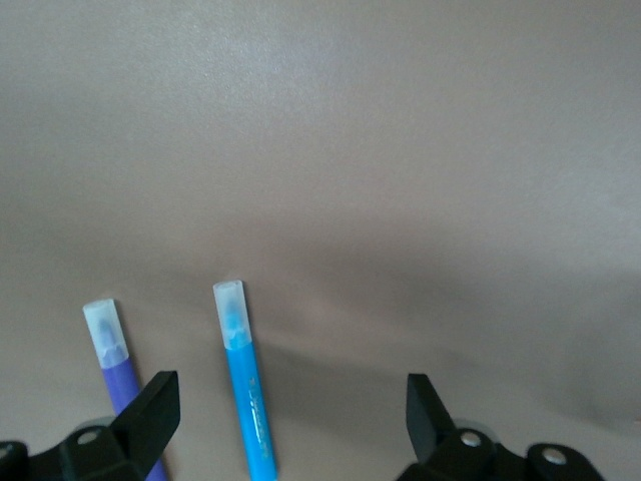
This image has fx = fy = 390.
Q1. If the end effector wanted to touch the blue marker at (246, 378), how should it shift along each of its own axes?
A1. Left by 0.031 metres, down by 0.022 metres, forward by 0.050 metres.

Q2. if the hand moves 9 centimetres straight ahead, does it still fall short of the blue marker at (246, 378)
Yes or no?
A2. No.

